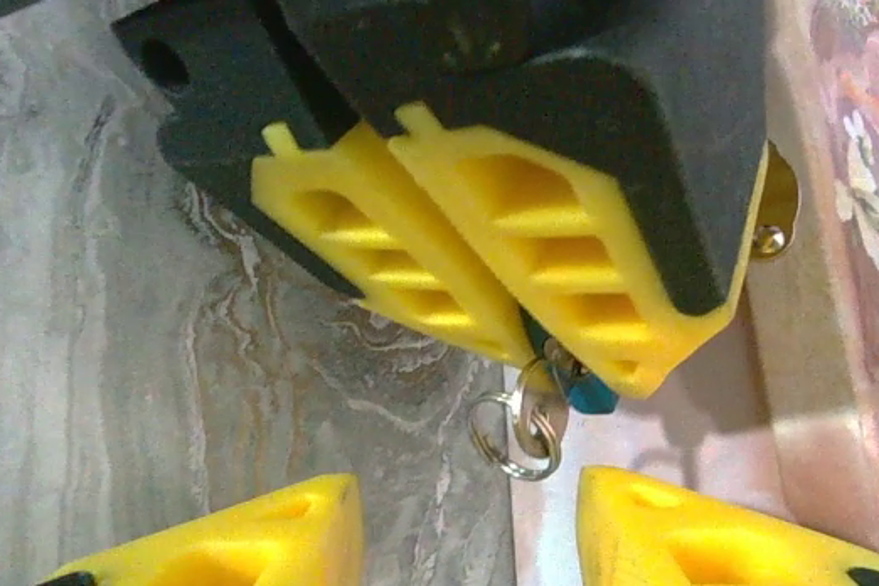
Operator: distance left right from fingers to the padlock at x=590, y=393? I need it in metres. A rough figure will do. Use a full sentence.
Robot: Compared with the fingertips, the padlock at x=590, y=393 sits off to the side by 0.02 meters to the right.
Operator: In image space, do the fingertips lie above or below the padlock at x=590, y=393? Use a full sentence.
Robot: In the camera image, the fingertips are below the padlock at x=590, y=393.
